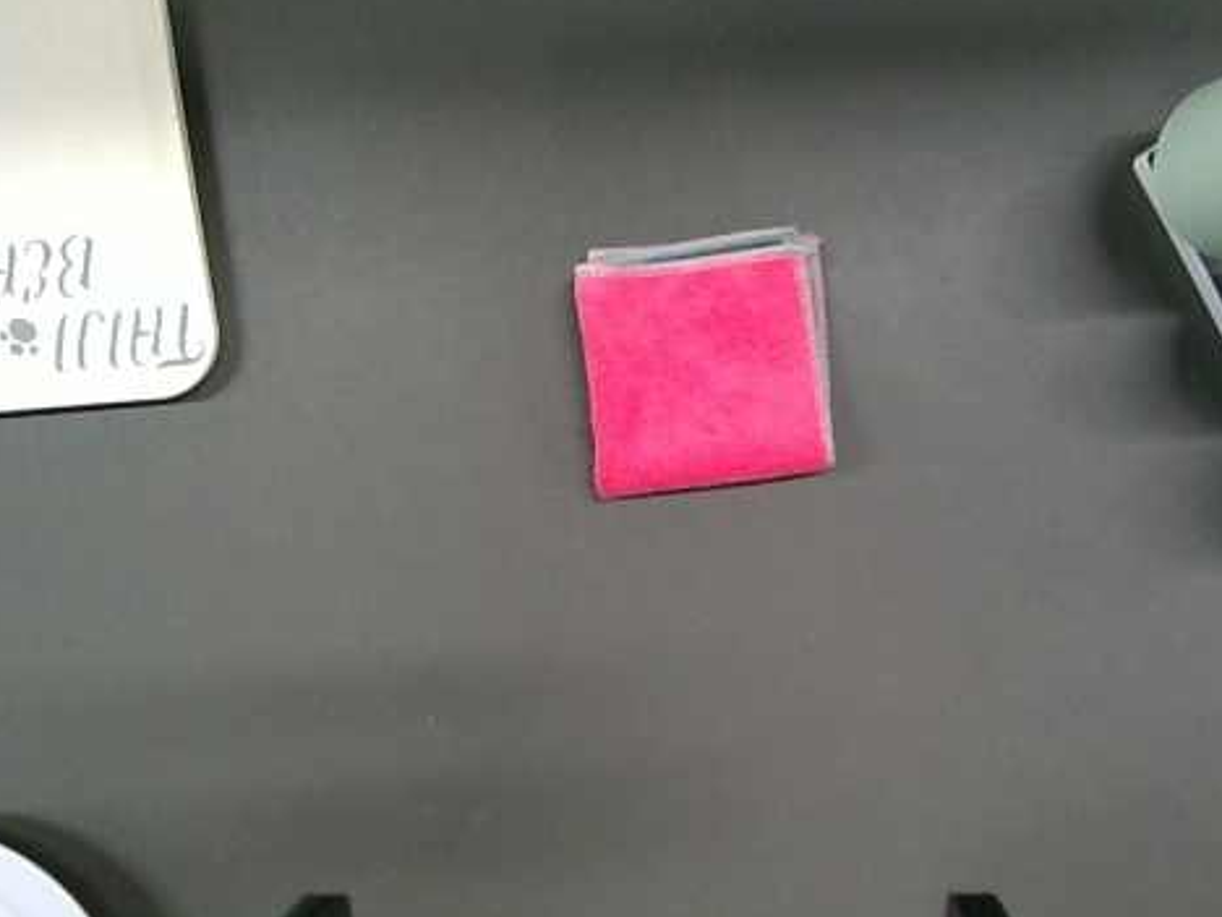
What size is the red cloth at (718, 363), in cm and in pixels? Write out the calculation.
Real size ≈ 11.9 cm
Edge pixels: (588, 376), (824, 354)
Size in the image = √((824 − 588)² + (376 − 354)²) = 237 px
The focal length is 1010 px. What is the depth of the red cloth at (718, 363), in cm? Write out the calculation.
Distance = focal length × real size ÷ size in the image = 1010 × 11.9 ÷ 237 = 50.7 cm
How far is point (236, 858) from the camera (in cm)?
57.4
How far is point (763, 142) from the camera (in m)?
0.50
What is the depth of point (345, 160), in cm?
50.7
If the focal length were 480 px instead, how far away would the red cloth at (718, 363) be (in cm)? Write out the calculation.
Distance = focal length × real size ÷ size in the image = 480 × 11.9 ÷ 237 = 24.1 cm
